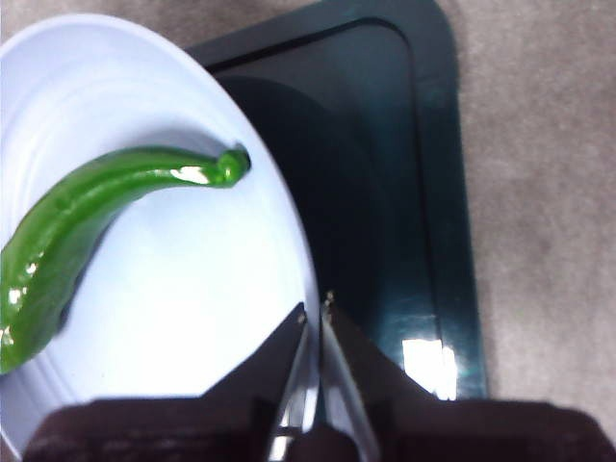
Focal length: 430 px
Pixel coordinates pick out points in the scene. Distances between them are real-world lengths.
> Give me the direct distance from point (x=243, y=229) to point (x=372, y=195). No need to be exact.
2in
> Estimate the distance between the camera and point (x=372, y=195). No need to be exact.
6in
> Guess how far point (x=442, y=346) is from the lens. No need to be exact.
6in
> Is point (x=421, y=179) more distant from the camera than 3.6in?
Yes
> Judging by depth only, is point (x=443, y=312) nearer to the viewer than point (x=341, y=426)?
No
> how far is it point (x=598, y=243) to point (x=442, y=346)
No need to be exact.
2in
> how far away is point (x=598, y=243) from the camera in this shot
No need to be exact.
5in
